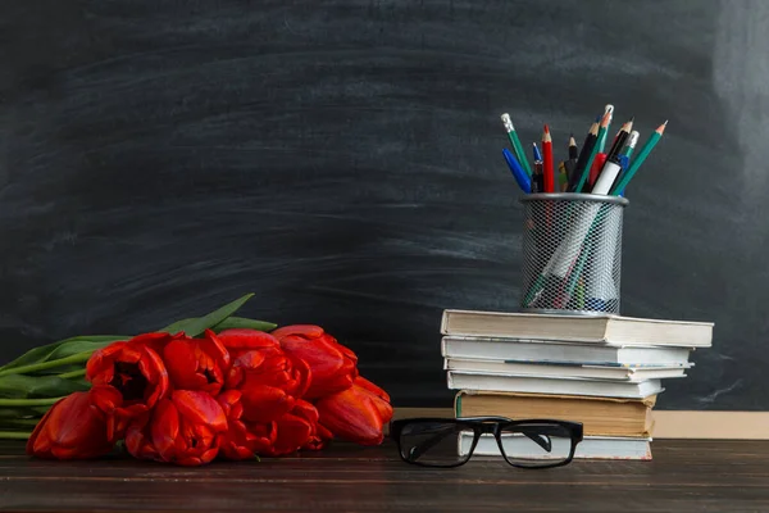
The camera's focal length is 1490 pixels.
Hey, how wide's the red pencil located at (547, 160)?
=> About 0.3 inches
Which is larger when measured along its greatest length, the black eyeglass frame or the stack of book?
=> The stack of book
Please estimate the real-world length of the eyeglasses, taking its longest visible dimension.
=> About 5.6 inches
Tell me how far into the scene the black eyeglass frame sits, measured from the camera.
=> About 43.6 inches
